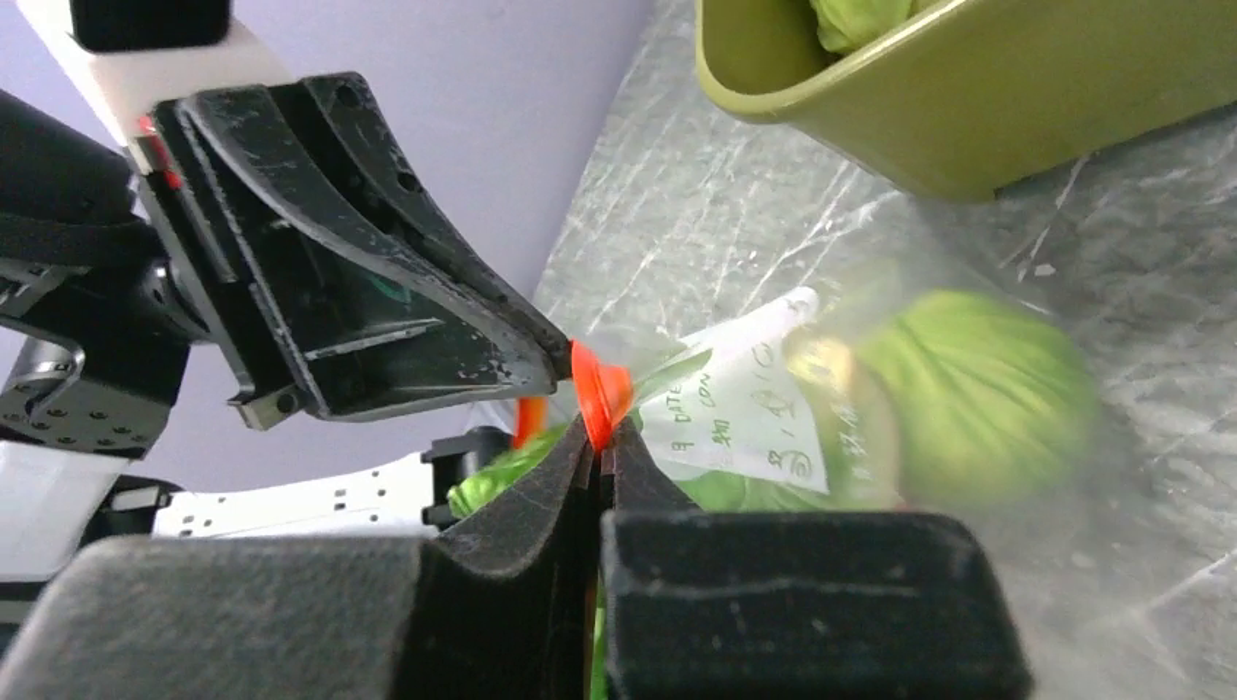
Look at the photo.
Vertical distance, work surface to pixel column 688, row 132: 0 millimetres
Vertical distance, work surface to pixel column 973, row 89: 121 millimetres
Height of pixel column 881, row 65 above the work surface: 165 millimetres
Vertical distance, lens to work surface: 347 millimetres
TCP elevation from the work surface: 258 millimetres
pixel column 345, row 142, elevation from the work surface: 315 millimetres
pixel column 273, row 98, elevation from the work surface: 335 millimetres
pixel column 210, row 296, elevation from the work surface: 335 millimetres
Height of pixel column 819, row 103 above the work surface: 162 millimetres
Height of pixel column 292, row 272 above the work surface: 318 millimetres
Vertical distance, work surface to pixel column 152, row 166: 357 millimetres
